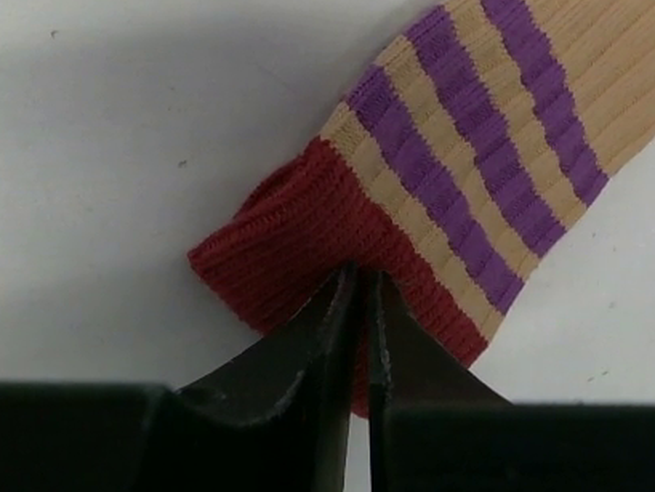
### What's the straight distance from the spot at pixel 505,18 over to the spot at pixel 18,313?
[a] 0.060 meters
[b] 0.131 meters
b

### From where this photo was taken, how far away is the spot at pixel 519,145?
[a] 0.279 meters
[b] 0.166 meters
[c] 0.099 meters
b

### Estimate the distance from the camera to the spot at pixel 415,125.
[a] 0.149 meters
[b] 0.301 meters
a

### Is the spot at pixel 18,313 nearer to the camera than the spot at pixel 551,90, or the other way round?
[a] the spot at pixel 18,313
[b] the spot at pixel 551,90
a

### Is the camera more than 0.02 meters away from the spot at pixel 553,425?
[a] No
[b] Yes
b

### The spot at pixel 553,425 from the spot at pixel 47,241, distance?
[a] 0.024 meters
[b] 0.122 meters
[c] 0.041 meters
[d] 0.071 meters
b

